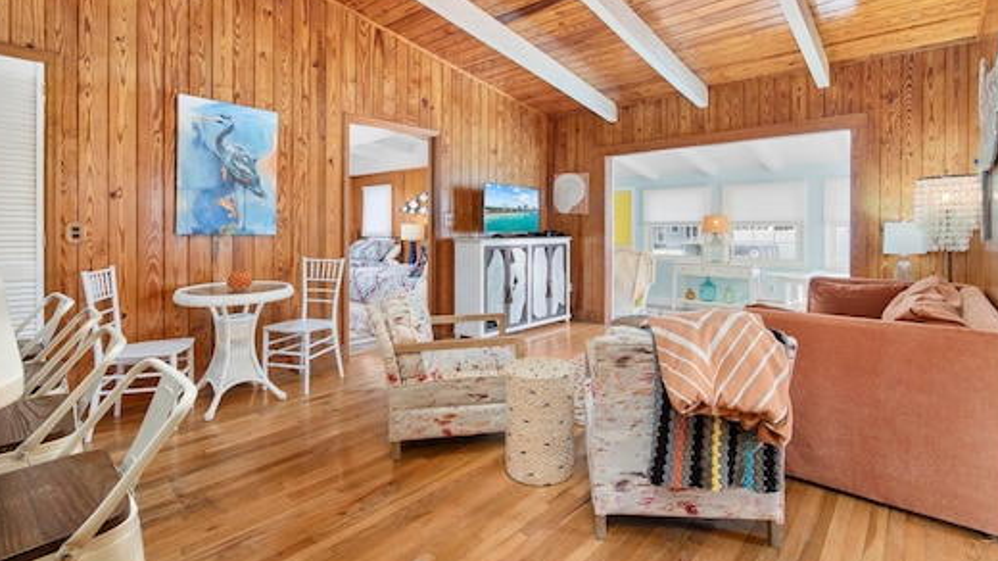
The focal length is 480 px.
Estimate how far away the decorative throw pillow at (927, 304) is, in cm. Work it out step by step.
Endpoints: (880, 317), (964, 322)
Real span ≈ 36.7 cm
Span in pixels = √((964 - 880)² + (322 - 317)²) = 84 px
Distance = focal length · real span / span in pixels = 480 · 36.7 / 84 = 209.7 cm
